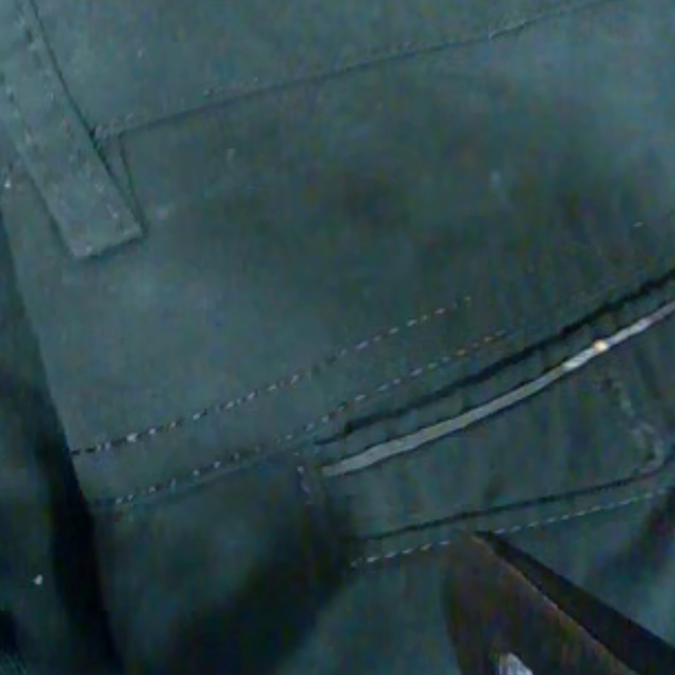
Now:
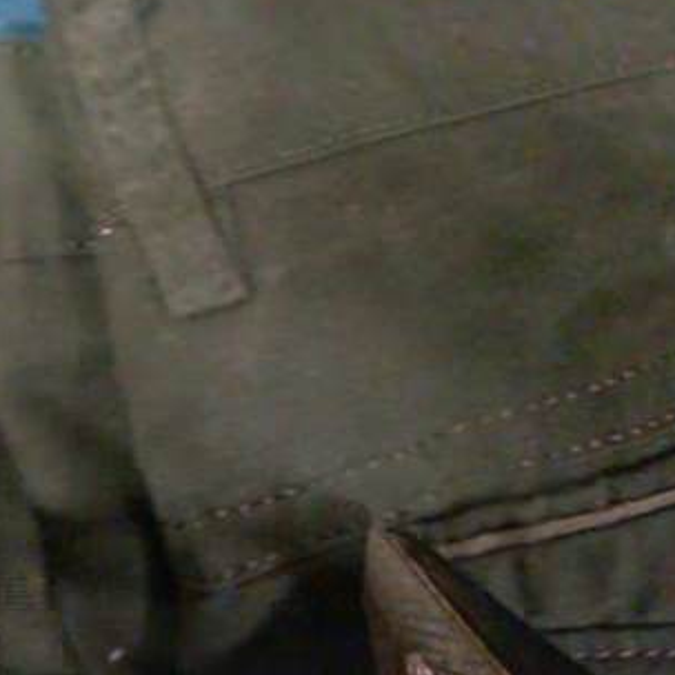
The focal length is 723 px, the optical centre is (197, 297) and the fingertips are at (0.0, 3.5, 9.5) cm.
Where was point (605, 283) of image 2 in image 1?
[446, 221]
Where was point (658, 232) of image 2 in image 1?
[485, 177]
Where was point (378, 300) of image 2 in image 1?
[259, 237]
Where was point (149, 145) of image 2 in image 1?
[44, 102]
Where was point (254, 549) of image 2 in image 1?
[162, 472]
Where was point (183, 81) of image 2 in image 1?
[71, 42]
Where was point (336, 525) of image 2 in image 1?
[239, 447]
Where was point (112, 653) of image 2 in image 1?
[35, 579]
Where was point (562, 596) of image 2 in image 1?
[433, 494]
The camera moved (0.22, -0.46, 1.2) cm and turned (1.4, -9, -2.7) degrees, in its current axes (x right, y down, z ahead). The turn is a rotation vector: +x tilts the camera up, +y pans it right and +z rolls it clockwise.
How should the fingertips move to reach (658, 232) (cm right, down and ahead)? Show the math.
Match in image 1: (485, 177)
Lens distortion: small, but the shift is too small to rely on once the turn is undone
Estimated depth: about 11.8 cm
Right of the camera = (x - centre x) * depth / focal length = (658 - 197) * 11.8 / 723 = 7.5 cm
Down from the camera = (y - centre y) * depth / focal length = (232 - 297) * 11.8 / 723 = -1.1 cm
From the fingertips = (right, down, depth) - fingertips = (7.5, -1.1, 11.8) - (0.0, 3.5, 9.5) = (7.5, -4.6, 2.3) cm
Between the fingers? no
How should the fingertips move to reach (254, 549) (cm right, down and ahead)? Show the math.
Match in image 1: (162, 472)
Lens distortion: small
Without the rotation = (162, 472) rotated by (-1.4, 9, 2.7) degrees = (267, 492)
Shift in y = 492 - 549 = -57 px
Pixels from centre = 492 - 297 = 195 px
Depth = (focal length * move down - pixels from centre * move ahead) / shift = (723 * (-0.46) - 195 * 1.2) / (-57) = (-332.58 - 234) / (-57) = -566.58 / (-57) = 9.9 cm
Right of the camera = (x - centre x) * depth / focal length = (254 - 197) * 9.9 / 723 = 0.8 cm
Down from the camera = (y - centre y) * depth / focal length = (549 - 297) * 9.9 / 723 = 3.5 cm
From the fingertips = (right, down, depth) - fingertips = (0.8, 3.5, 9.9) - (0.0, 3.5, 9.5) = (0.8, 0.0, 0.4) cm
Between the fingers? yes
